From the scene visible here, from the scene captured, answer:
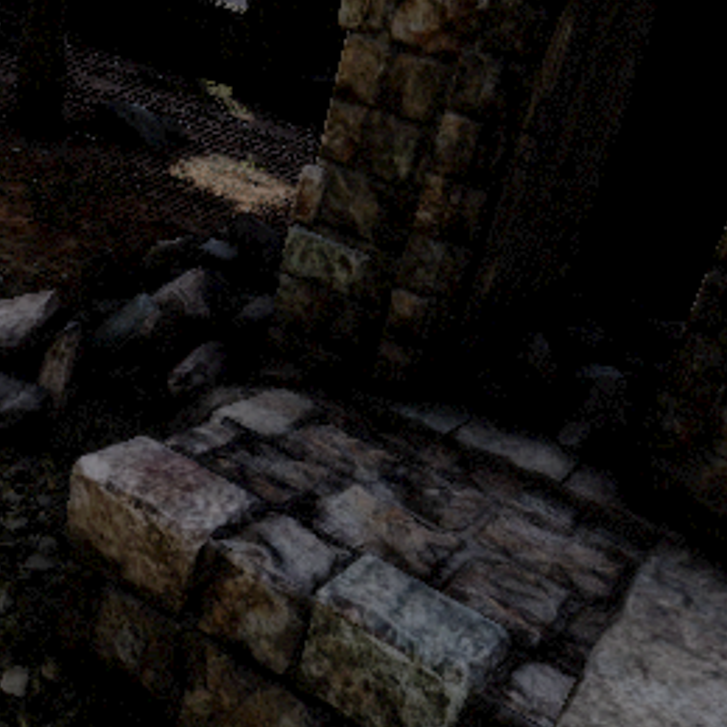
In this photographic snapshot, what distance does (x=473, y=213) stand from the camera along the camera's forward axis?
5.89 meters

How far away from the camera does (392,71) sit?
5820 millimetres

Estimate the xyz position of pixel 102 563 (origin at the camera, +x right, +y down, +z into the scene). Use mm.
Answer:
(-1330, 1027, 4526)

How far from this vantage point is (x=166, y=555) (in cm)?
430

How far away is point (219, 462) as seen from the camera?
4.95m

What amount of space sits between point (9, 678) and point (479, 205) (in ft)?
13.0

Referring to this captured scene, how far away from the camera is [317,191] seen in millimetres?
6191

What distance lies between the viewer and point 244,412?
5.61 metres

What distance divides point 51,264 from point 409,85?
4141mm

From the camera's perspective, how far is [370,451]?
560cm

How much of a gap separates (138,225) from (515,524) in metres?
5.67

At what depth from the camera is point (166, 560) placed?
4.30 m

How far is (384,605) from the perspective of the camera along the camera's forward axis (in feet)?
12.9

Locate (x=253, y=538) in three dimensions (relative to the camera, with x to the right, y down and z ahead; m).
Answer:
(-0.54, 0.86, 4.32)

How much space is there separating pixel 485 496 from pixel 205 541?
192 cm

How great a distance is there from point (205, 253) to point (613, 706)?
557 centimetres

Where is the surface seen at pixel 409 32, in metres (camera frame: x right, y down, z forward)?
(0.29, -2.07, 5.72)
